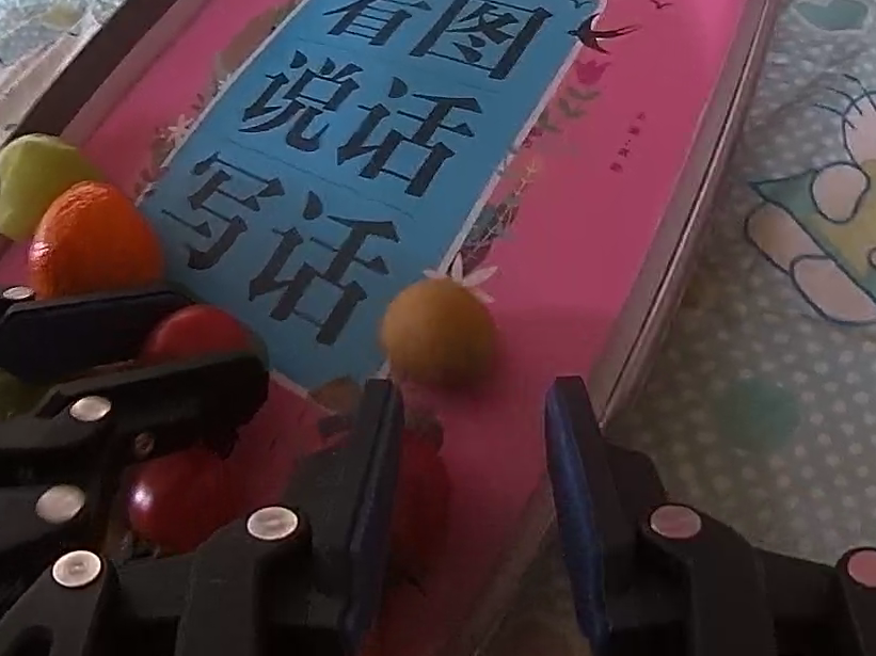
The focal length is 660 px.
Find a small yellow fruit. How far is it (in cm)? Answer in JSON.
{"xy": [435, 329], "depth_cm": 14.7}
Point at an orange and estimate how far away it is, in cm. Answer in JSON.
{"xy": [92, 241], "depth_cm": 15.9}
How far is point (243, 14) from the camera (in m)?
0.249
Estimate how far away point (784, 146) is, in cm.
18.6
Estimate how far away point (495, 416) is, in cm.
15.4
